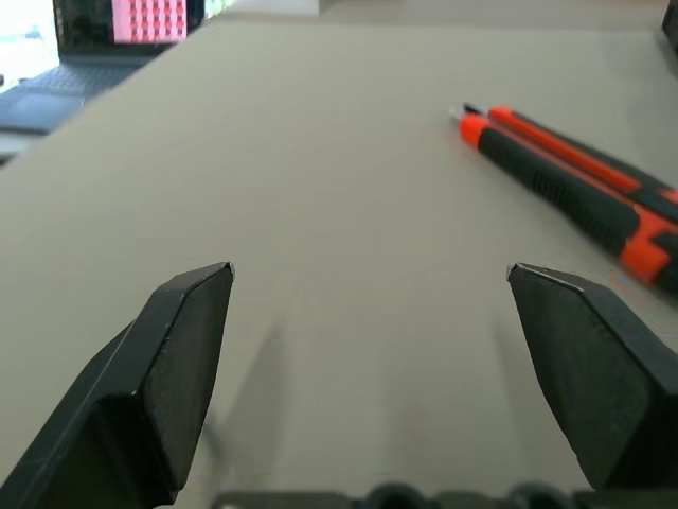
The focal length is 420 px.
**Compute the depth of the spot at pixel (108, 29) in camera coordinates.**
783 mm

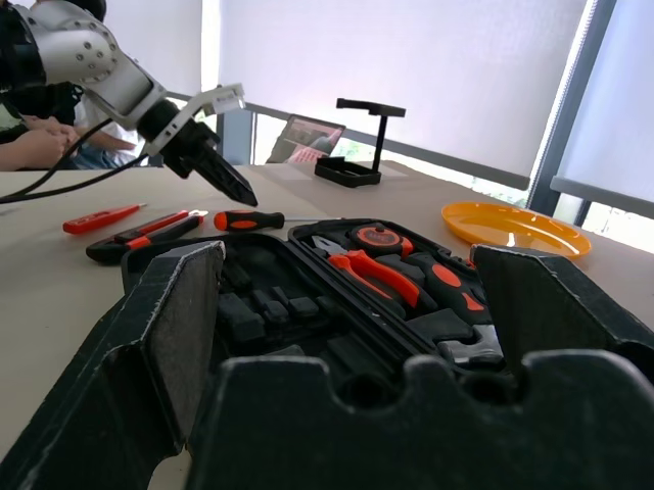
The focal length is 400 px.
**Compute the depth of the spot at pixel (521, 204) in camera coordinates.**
942 mm

